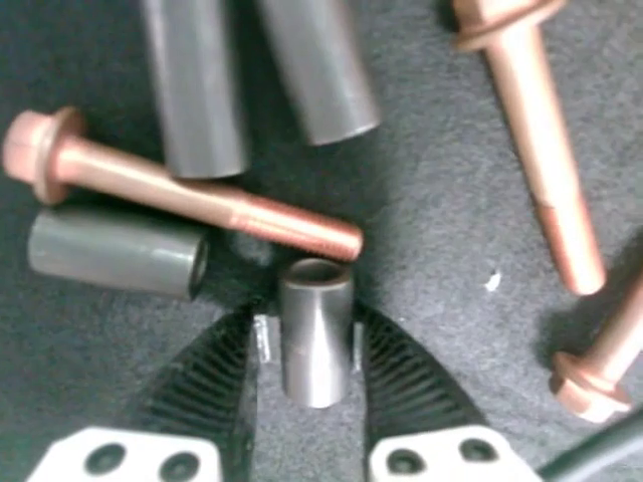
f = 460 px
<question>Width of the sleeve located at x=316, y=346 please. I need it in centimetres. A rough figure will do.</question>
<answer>2 centimetres</answer>
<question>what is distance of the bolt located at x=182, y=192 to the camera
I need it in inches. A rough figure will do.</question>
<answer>5 inches</answer>
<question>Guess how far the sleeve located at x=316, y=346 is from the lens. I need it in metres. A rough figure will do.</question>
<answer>0.12 metres</answer>
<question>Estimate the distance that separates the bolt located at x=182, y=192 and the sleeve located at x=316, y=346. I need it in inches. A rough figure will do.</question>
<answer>2 inches</answer>
